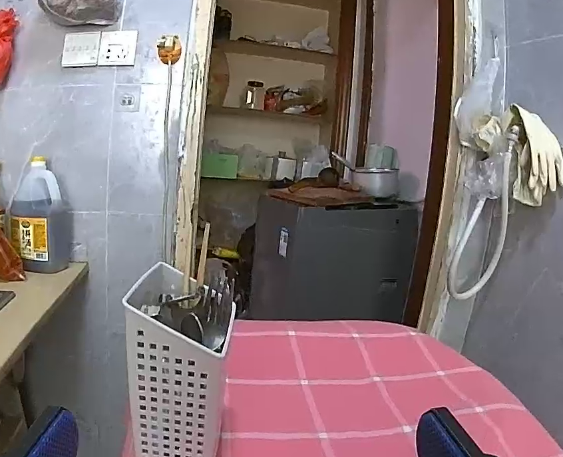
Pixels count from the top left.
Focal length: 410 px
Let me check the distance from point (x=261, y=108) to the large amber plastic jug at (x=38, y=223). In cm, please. about 163 cm
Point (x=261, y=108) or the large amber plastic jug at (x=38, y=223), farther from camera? point (x=261, y=108)
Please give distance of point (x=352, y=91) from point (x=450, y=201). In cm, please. about 128 cm
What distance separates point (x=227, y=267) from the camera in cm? about 198 cm
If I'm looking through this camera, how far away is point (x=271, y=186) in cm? about 219 cm
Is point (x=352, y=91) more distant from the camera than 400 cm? no
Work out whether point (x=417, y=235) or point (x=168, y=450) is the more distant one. point (x=417, y=235)
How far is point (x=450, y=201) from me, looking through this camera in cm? about 108 cm
